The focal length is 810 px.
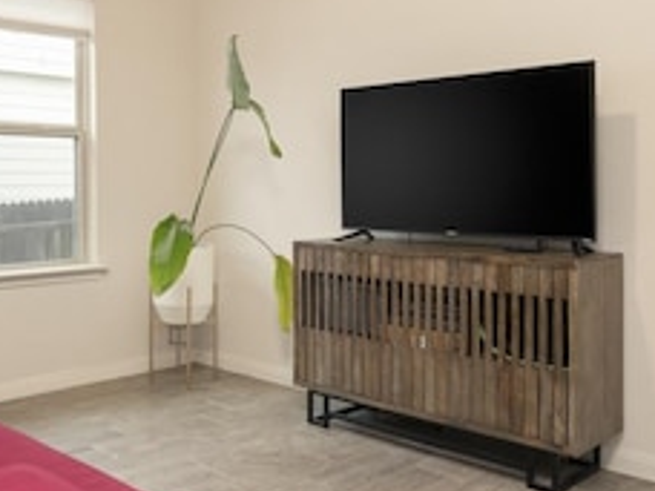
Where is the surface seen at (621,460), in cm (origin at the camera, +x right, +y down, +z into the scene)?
(104, 77, 320)

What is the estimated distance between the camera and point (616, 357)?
3129 millimetres

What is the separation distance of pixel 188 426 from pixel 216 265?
1.23 metres

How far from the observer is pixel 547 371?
9.52 feet

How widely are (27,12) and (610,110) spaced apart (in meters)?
2.71

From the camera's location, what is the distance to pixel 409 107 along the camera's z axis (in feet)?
11.2

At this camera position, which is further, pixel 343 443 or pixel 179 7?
pixel 179 7

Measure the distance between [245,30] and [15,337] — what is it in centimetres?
202

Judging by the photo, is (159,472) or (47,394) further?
(47,394)

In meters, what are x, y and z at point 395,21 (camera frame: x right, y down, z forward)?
(0.29, -1.03, 3.70)

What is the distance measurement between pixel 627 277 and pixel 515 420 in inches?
26.9

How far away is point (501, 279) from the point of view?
2.97 metres

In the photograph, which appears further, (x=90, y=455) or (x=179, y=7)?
(x=179, y=7)

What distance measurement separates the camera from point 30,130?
389 cm

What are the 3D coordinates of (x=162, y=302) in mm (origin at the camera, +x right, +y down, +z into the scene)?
(-875, 290, 4139)

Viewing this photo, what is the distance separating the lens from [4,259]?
12.7 ft

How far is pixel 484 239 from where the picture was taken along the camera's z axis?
3399 mm

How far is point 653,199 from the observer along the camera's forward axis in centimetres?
307

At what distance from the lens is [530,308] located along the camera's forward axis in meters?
2.91

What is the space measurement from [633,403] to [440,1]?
177 cm

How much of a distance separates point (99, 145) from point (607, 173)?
2448mm
